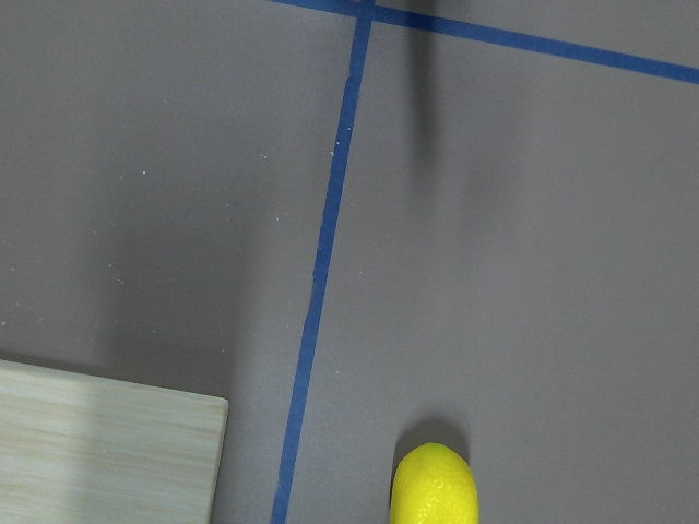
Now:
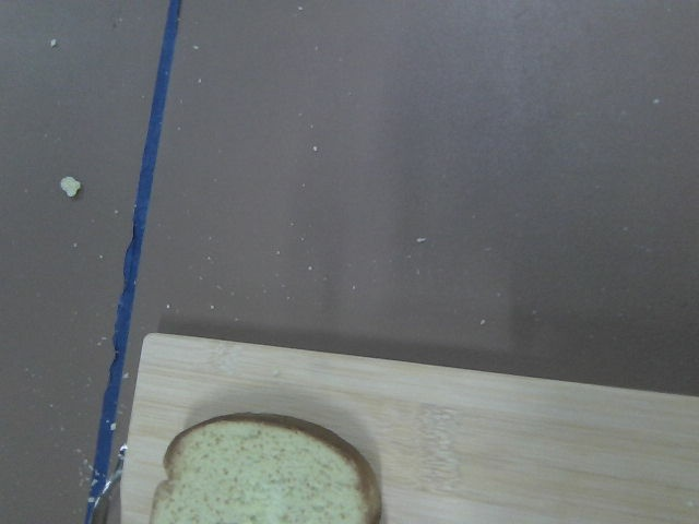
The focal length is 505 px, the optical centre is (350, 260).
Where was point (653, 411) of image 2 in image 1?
[93, 395]
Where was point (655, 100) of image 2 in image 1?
[141, 172]
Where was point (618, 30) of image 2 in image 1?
[124, 109]
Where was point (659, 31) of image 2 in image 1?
[152, 116]
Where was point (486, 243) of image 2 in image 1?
[9, 264]
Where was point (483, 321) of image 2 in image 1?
[1, 323]
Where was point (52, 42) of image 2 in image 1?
out of view
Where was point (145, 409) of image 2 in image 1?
out of view
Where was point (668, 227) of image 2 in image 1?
[136, 268]
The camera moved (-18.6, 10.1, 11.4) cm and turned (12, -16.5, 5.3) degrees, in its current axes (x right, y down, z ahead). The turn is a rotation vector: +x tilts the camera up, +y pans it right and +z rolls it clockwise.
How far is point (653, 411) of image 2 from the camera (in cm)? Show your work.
In image 1: (93, 395)
Lens distortion: small
With the camera's turn undone = (93, 395) rotated by (-12, 16.5, -5.3) degrees = (261, 515)
Disparity in x = 261 − 653 = -392 px
Pixels from centre = 261 − 350 = -89 px
Depth = (focal length × move right − pixels from centre × move ahead) ÷ disparity = (505 × (-18.6) − (-89) × 11.4) ÷ (-392) = (-9393 − (-1014.6)) ÷ (-392) = -8378.4 ÷ (-392) = 21.4 cm
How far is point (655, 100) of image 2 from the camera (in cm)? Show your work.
In image 1: (141, 172)
Lens distortion: small
With the camera's turn undone = (141, 172) rotated by (-12, 16.5, -5.3) degrees = (297, 293)
Disparity in x = 297 − 655 = -358 px
Pixels from centre = 297 − 350 = -53 px
Depth = (focal length × move right − pixels from centre × move ahead) ÷ disparity = (505 × (-18.6) − (-53) × 11.4) ÷ (-358) = (-9393 − (-604.2)) ÷ (-358) = -8788.8 ÷ (-358) = 24.5 cm
